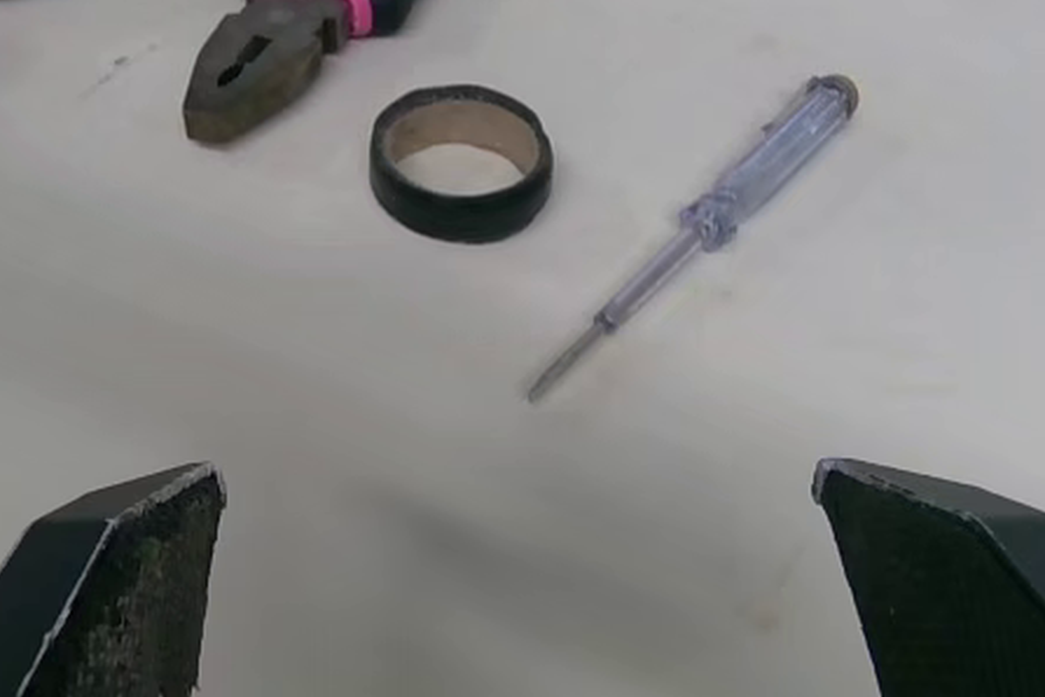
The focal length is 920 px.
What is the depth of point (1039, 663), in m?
0.065
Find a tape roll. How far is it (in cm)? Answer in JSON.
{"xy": [440, 115], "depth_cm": 22.2}
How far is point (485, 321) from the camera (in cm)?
19.1
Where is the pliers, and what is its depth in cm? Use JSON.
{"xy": [263, 52], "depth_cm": 22.6}
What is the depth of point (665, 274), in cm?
20.0
